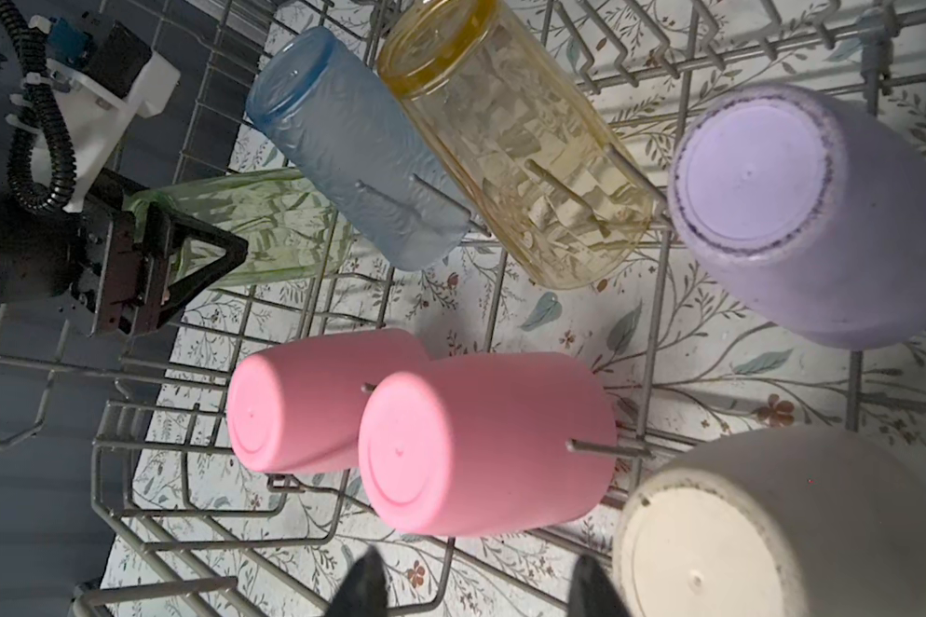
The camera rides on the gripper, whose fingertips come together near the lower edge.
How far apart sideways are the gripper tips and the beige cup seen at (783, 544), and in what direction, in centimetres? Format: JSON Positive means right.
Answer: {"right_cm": 7.2}
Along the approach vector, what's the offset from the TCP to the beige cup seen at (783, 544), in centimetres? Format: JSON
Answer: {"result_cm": 4.2}
